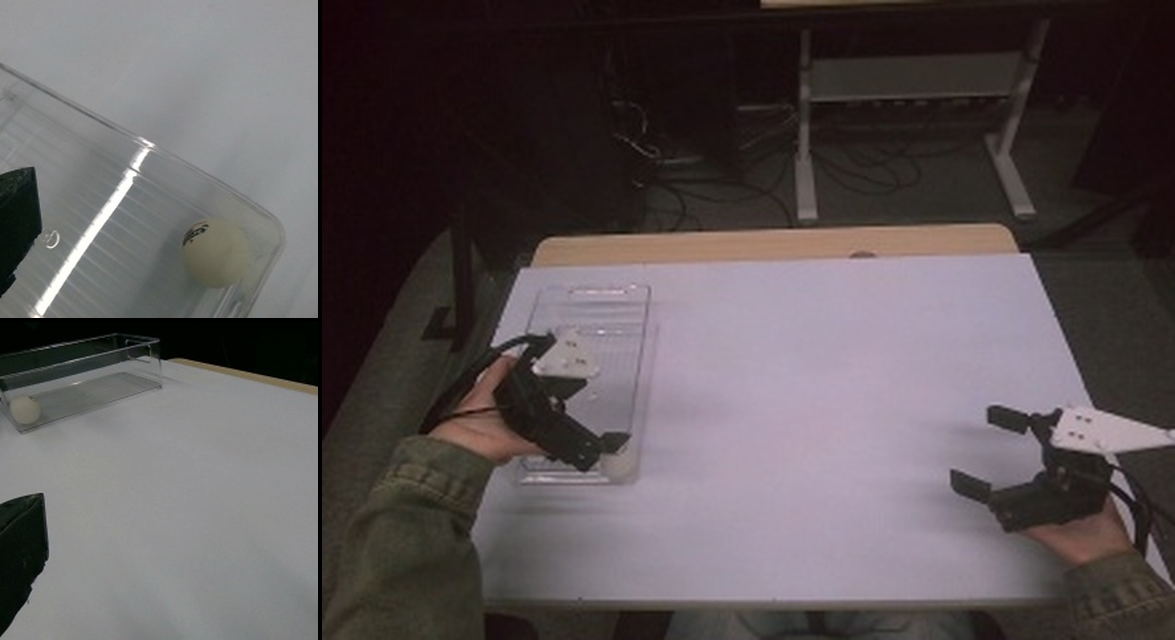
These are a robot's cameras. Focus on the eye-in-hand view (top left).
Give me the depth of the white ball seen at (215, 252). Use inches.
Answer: Approx. 6.1 inches
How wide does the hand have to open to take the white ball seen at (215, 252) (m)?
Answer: Approx. 0.038 metres
